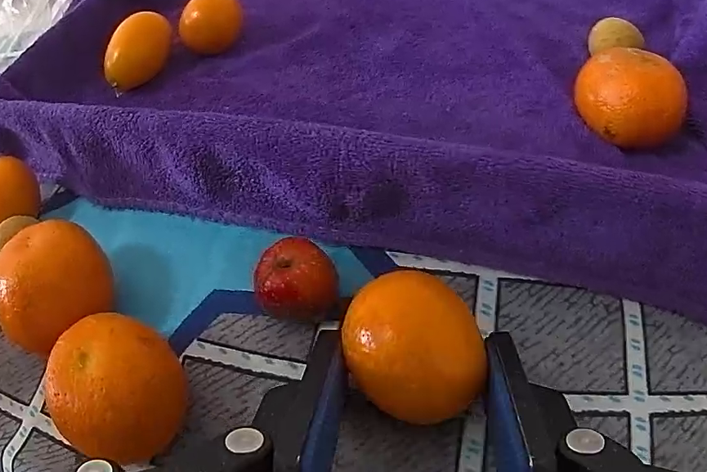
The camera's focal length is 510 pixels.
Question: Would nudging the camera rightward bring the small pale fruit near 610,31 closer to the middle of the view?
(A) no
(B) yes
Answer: (B)

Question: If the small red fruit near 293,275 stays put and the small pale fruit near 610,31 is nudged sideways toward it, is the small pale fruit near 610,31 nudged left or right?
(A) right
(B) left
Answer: (B)

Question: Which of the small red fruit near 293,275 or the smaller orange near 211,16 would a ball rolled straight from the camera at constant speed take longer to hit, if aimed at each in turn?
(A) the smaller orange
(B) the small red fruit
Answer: (A)

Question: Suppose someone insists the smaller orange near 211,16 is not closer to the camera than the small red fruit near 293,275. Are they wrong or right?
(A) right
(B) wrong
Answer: (A)

